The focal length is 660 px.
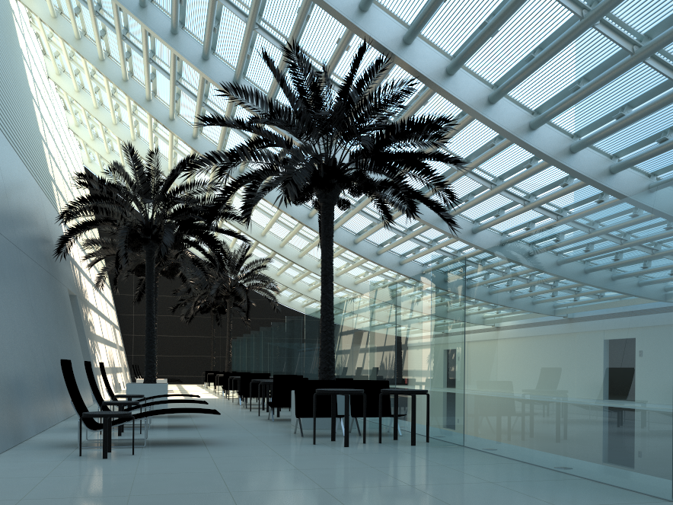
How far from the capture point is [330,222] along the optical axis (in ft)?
41.0

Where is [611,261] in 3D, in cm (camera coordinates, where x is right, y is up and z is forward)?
(258, -9, 629)

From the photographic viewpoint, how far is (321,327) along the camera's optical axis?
1216 cm

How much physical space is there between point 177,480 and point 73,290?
49.5 ft

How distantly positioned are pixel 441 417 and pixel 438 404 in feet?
0.62

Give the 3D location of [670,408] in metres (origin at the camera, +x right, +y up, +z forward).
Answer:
(2.76, -1.27, 5.33)

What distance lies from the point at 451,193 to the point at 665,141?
12.4 feet

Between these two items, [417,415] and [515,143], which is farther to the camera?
[515,143]

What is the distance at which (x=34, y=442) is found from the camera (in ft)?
29.3

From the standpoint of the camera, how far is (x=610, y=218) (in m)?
6.39

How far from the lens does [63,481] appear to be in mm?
5841

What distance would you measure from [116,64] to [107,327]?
1180 centimetres

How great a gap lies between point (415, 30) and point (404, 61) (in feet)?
1.87

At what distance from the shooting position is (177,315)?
41.0 metres

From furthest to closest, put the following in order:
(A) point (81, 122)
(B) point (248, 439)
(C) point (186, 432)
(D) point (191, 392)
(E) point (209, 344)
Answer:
(E) point (209, 344)
(A) point (81, 122)
(D) point (191, 392)
(C) point (186, 432)
(B) point (248, 439)

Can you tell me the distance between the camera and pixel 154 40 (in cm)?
2037

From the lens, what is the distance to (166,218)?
18.2m

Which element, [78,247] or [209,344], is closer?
[78,247]

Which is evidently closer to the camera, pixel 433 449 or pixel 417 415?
pixel 433 449

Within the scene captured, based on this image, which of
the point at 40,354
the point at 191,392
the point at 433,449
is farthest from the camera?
the point at 191,392

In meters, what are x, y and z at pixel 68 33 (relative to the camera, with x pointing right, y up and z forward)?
(-8.85, 7.12, 23.54)

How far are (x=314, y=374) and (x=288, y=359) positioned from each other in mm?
2874

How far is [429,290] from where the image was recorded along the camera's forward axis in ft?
34.6
